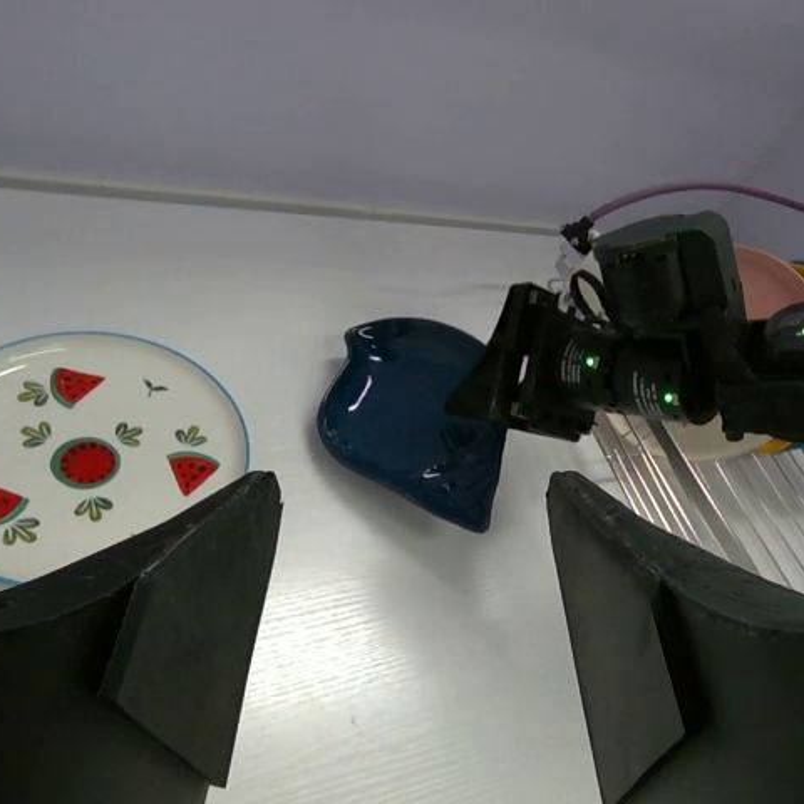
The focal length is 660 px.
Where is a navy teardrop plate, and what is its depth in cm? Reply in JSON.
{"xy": [386, 427], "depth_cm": 52.6}
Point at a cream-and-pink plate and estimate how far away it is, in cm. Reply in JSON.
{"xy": [61, 444], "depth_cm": 42.9}
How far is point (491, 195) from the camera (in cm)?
82.9
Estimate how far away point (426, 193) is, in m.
0.795
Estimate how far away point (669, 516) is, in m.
0.603
